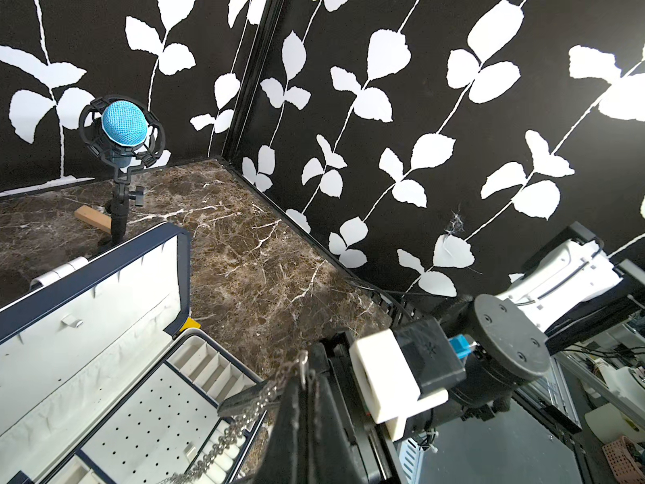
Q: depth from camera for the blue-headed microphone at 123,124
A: Maybe 304 millimeters.
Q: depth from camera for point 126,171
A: Maybe 350 millimeters.
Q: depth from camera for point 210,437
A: Maybe 322 millimeters.
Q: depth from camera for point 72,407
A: Maybe 273 millimeters.
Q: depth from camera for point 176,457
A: Maybe 296 millimeters.
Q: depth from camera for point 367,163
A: Maybe 730 millimeters.
